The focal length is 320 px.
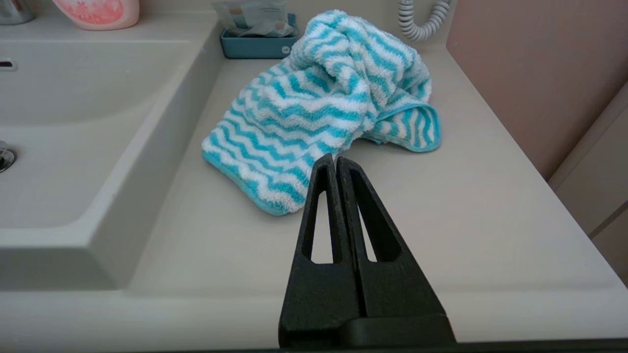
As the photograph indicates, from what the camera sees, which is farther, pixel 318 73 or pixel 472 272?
pixel 318 73

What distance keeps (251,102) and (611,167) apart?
0.629 meters

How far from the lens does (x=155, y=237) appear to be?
267 mm

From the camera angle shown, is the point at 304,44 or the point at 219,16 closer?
the point at 304,44

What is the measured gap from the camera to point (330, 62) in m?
0.271

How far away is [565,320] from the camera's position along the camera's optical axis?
0.710 feet

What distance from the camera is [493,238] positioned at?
267 millimetres

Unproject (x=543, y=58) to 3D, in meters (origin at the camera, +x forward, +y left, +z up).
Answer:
(0.509, -0.372, 0.197)

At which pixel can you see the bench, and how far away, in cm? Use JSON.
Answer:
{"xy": [441, 236], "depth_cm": 26.9}

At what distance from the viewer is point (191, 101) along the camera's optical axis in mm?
361

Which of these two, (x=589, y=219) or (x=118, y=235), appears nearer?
(x=118, y=235)

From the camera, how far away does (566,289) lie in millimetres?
233

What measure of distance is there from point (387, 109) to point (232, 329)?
247 millimetres

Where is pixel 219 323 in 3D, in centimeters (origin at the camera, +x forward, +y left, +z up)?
(20.7, 6.3, -9.5)

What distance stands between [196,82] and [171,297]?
254 millimetres

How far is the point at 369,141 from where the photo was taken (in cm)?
35.4

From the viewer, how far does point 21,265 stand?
0.682 feet

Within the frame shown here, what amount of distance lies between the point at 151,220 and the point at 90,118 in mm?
277
